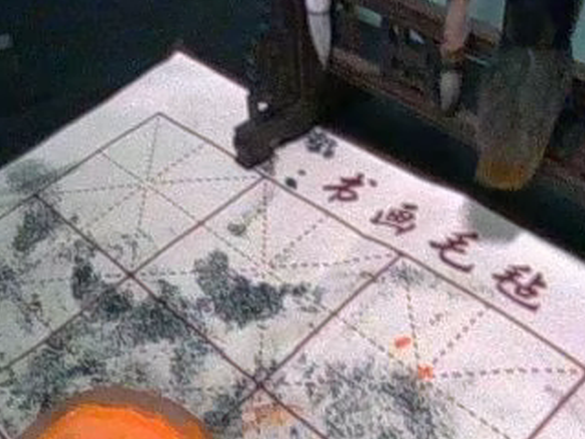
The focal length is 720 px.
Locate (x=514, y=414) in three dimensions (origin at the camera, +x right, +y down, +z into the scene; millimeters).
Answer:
(89, 79, 294)

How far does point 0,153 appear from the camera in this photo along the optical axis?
45.3 cm

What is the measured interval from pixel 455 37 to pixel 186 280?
17.0cm

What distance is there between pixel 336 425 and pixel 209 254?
11.9cm

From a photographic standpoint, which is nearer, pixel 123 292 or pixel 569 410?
pixel 569 410

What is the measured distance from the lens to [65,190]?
1.389 ft

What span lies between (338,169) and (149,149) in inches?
4.66

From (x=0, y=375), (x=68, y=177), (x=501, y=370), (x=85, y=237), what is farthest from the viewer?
(x=68, y=177)

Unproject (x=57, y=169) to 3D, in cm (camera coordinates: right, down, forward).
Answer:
(-14.4, -3.0, 43.6)

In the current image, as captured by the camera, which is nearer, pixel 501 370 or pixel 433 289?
pixel 501 370

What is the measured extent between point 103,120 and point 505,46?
0.282 m

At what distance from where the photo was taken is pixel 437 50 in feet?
1.083

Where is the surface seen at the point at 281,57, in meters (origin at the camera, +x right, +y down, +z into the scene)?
(-0.007, -0.086, 0.395)

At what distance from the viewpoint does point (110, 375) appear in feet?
1.075

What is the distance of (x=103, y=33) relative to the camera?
54.2 centimetres

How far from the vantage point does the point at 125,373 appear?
328mm

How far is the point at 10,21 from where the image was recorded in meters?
0.574

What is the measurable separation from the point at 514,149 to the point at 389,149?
13.4cm

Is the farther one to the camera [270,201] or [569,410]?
[270,201]

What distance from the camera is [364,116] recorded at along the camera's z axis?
0.439 m

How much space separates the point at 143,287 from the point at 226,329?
0.175 feet

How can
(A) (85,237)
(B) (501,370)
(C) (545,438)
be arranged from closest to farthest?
(C) (545,438) < (B) (501,370) < (A) (85,237)

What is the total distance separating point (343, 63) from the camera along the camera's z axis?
1.241 feet
